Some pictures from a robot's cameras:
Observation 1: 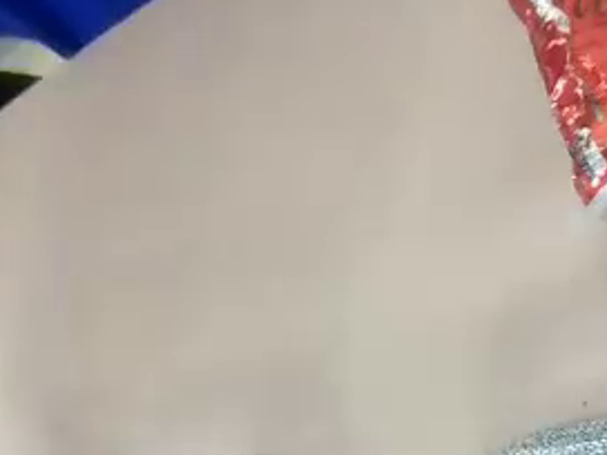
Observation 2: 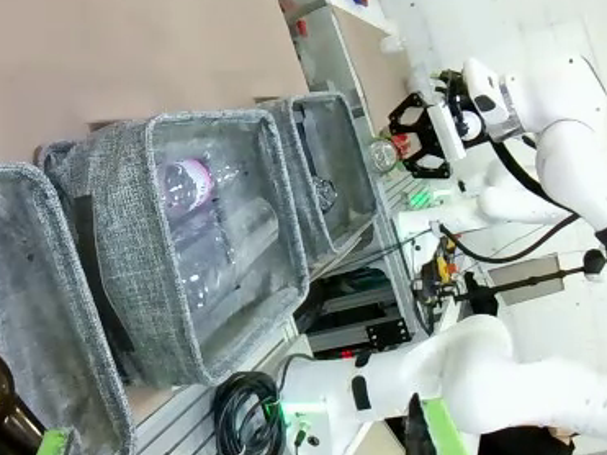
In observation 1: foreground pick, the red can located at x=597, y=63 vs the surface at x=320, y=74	The red can located at x=597, y=63
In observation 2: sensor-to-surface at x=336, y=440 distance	96.6 centimetres
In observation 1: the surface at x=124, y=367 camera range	53.7 centimetres
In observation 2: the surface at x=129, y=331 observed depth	44.1 centimetres
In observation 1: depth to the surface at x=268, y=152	47.3 centimetres
